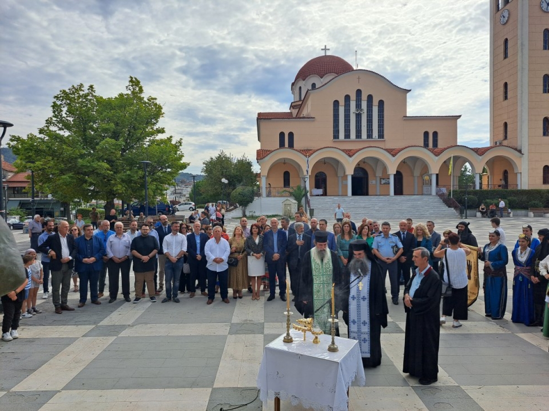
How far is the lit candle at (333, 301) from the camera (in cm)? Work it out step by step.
Edges: (333, 283), (333, 319)
True span ≈ 35.6 cm
Span in pixels = 319 - 283 = 36 px
Focal length ≈ 370 px
Distance from the camera = focal length × true span / span in pixels = 370 × 35.6 / 36 = 365.9 cm
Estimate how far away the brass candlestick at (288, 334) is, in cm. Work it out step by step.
Edges: (288, 308), (287, 343)
True span ≈ 33.9 cm
Span in pixels = √((288 - 287)² + (343 - 308)²) = 35 px
Distance from the camera = focal length × true span / span in pixels = 370 × 33.9 / 35 = 358.4 cm
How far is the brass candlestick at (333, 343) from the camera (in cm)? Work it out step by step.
Edges: (333, 315), (332, 352)
True span ≈ 34.7 cm
Span in pixels = √((333 - 332)² + (352 - 315)²) = 37 px
Distance from the camera = focal length × true span / span in pixels = 370 × 34.7 / 37 = 347.0 cm
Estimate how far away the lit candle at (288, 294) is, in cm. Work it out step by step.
Edges: (288, 281), (288, 311)
True span ≈ 30.9 cm
Span in pixels = 311 - 281 = 30 px
Distance from the camera = focal length × true span / span in pixels = 370 × 30.9 / 30 = 381.1 cm
